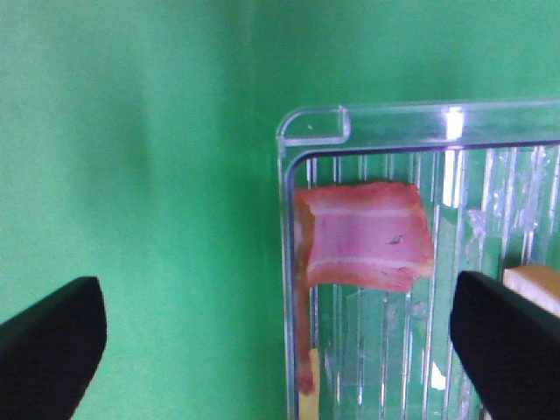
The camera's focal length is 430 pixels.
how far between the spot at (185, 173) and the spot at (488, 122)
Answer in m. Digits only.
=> 0.129
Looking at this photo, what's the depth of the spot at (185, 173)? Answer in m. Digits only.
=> 0.177
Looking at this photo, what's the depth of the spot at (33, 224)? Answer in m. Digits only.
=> 0.174
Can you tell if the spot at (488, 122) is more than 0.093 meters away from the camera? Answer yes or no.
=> yes
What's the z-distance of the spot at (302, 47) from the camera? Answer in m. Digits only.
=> 0.170
